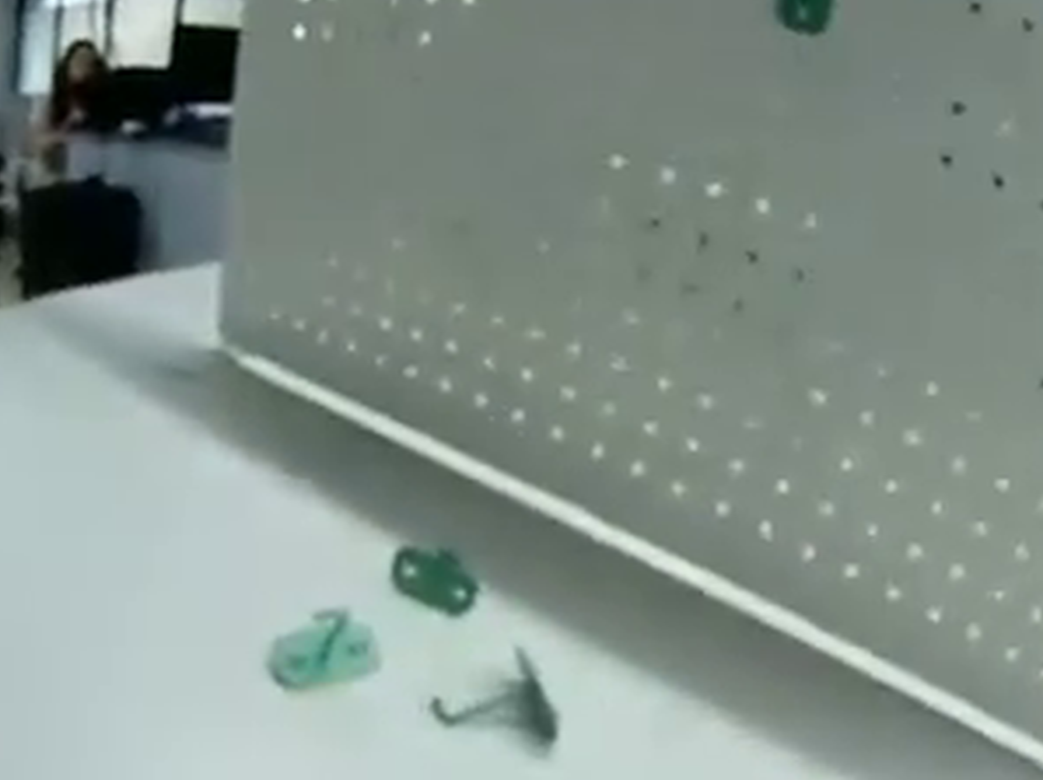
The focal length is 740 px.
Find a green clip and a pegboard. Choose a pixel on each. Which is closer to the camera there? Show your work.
Green clip: at (428, 575), depth ≈ 34.4 cm
Pegboard: at (957, 320), depth ≈ 26.4 cm
Comparison: 26.4 < 34.4
Closer: pegboard
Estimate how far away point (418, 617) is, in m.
0.34
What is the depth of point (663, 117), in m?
0.31
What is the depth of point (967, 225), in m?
0.25
